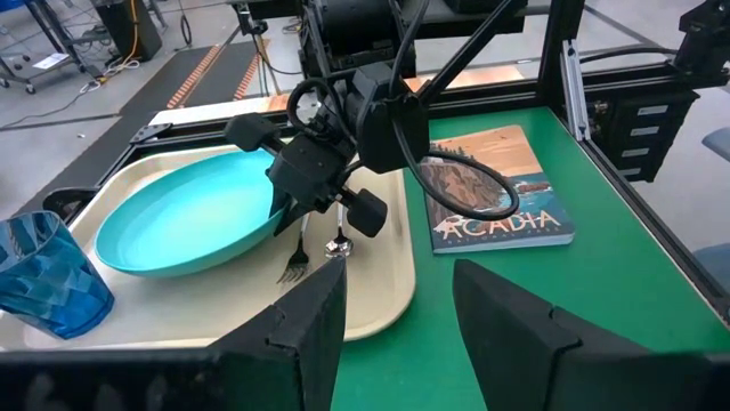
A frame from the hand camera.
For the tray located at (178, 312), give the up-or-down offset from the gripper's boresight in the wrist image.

Move 182 mm down.

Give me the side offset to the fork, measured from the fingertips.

Estimate: 90 mm to the left.

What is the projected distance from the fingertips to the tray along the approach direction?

I'd say 235 mm.

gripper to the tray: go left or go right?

Left, that's it.

